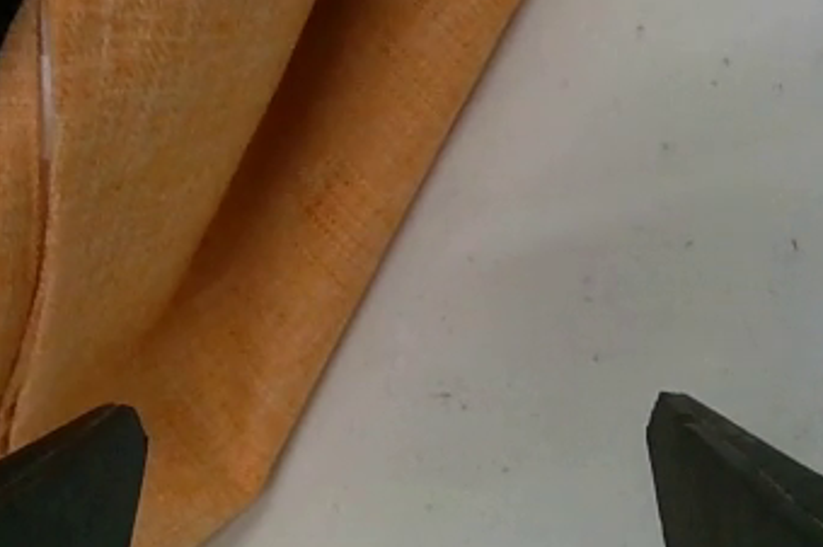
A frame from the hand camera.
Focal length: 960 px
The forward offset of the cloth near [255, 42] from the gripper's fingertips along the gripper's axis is 0.133 meters.
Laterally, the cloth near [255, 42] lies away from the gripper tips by 0.040 meters left.
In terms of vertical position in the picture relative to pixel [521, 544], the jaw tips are further up.
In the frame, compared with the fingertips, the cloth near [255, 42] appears higher.
